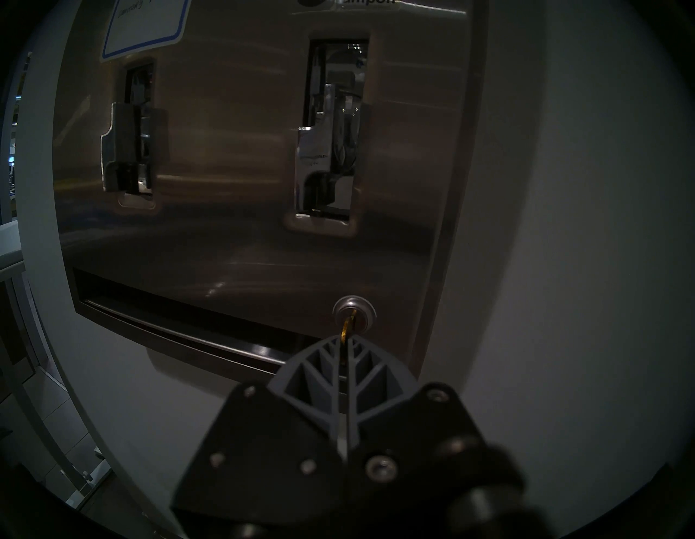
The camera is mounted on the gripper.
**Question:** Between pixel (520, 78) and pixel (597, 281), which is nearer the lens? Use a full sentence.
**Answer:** Of pixel (520, 78) and pixel (597, 281), the one nearer the lens is pixel (520, 78).

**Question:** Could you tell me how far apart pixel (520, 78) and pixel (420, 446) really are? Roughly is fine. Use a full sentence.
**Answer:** The segment joining pixel (520, 78) and pixel (420, 446) has a length of 20 cm.

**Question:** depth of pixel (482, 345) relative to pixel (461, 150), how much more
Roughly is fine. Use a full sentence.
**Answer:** Pixel (482, 345) is farther from the camera than pixel (461, 150) by 4 cm.

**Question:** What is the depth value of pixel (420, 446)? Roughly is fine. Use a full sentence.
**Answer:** The depth of pixel (420, 446) is 6 cm.

